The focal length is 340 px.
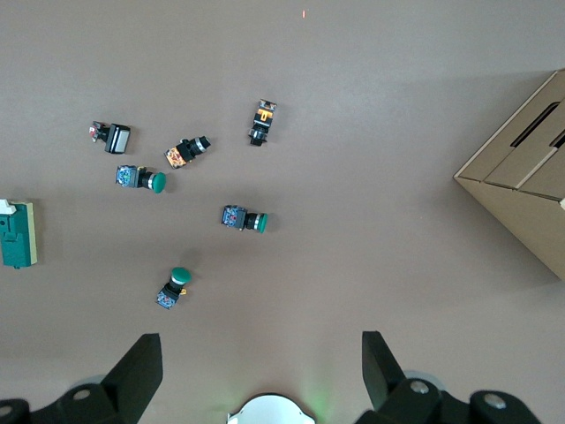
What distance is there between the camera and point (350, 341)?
2.274 feet

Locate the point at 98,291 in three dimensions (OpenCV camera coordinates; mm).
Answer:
(-371, 155, 675)

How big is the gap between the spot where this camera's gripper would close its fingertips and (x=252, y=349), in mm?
582

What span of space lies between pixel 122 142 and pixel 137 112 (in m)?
0.060

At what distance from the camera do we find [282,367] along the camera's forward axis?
0.708 m

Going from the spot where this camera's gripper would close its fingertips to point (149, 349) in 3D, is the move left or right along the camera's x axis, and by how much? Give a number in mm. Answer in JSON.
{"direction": "left", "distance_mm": 43}

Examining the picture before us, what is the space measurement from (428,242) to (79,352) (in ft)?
2.431

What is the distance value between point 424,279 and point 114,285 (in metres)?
0.609

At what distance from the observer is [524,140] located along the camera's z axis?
0.509 metres

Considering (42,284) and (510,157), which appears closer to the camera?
(510,157)

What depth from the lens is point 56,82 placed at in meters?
0.590

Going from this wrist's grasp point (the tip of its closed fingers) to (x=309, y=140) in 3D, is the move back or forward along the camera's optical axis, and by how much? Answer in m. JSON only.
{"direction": "forward", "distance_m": 0.444}

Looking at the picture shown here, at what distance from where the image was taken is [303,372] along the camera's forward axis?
71.0cm

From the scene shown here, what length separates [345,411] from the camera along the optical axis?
0.729 meters

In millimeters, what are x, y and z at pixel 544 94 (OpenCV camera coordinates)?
(427, -196, 557)

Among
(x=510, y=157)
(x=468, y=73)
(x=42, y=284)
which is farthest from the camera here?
(x=42, y=284)

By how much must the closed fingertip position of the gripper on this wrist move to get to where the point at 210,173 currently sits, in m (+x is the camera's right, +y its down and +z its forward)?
(-0.124, -0.132, 0.458)

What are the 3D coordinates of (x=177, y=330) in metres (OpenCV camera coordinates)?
(-0.218, 0.239, 0.693)

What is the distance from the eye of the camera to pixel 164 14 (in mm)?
565

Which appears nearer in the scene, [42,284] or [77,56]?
[77,56]

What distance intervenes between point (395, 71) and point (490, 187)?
0.247 meters

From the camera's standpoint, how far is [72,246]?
65.5 centimetres

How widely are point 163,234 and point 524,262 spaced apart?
69.4cm

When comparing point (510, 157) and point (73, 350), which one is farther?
point (73, 350)

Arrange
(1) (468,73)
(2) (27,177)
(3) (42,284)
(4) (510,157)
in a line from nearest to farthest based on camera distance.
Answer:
(4) (510,157) < (1) (468,73) < (2) (27,177) < (3) (42,284)

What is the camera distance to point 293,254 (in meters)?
0.654

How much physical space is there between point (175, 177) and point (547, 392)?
2.873ft
